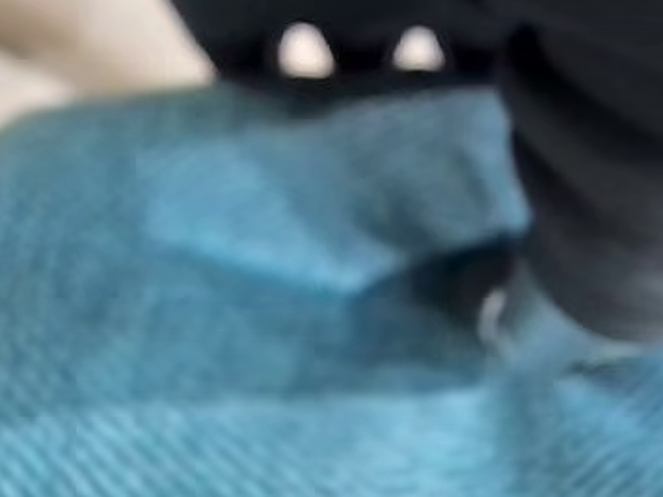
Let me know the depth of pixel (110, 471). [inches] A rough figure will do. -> Looks like 3 in.
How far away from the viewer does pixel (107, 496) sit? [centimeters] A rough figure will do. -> Estimated at 9 cm.
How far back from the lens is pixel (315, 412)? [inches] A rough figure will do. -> 4 in.
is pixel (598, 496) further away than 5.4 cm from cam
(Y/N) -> Y
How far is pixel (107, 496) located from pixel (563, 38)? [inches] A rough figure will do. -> It comes to 3 in.
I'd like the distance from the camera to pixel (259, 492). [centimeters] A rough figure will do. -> It's 8 cm away.
